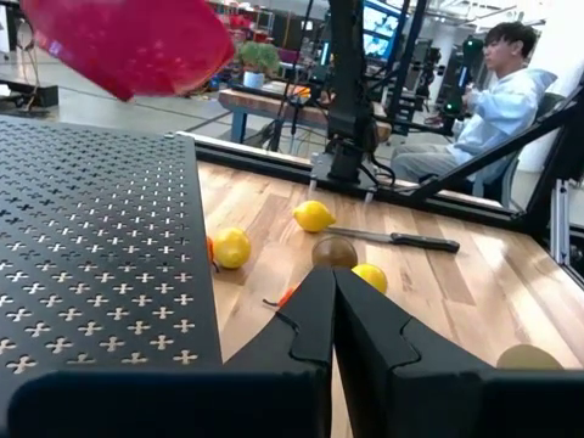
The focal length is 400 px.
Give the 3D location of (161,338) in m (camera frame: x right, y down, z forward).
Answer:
(-0.046, 0.043, 0.139)

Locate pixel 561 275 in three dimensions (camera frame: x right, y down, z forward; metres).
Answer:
(0.408, 0.086, 0.588)

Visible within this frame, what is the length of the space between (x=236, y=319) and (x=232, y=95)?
5.326ft

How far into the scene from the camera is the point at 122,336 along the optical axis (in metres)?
0.14

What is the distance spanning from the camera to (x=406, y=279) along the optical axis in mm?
495

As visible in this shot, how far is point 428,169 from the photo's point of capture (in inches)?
87.70

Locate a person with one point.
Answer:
[499, 104]

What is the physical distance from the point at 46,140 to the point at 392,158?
2.23 metres

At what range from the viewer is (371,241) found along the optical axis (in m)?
0.58

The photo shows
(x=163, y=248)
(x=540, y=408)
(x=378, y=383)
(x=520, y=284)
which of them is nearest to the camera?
(x=540, y=408)

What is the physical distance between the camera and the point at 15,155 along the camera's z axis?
272mm

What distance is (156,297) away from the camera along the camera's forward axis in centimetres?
15.9

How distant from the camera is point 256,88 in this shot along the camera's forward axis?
2.02 metres

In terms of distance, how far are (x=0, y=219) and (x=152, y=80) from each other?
11.9 centimetres

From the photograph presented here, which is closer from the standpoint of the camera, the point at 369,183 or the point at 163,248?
the point at 163,248

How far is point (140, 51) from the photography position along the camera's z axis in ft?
0.77

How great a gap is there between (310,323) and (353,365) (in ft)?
0.05

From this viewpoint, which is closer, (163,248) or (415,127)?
(163,248)
